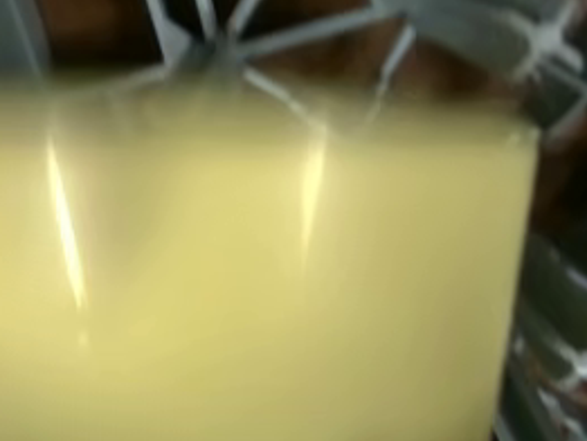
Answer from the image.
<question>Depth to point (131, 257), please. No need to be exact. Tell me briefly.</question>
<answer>About 6 cm from the camera.</answer>
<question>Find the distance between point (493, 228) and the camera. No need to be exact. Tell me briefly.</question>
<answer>Approximately 7 cm.</answer>
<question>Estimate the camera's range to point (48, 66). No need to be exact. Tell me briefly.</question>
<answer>19 cm.</answer>
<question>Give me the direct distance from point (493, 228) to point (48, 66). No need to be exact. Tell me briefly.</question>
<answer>approx 15 cm</answer>
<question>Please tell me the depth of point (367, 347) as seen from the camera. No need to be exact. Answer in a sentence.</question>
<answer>Its depth is about 7 cm.</answer>
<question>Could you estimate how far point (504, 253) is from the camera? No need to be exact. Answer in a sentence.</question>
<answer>That's 8 cm.</answer>
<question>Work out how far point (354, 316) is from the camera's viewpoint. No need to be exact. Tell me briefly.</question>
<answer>Close to 7 cm.</answer>
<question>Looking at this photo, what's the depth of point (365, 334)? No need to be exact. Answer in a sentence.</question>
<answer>Point (365, 334) sits about 7 cm away.</answer>
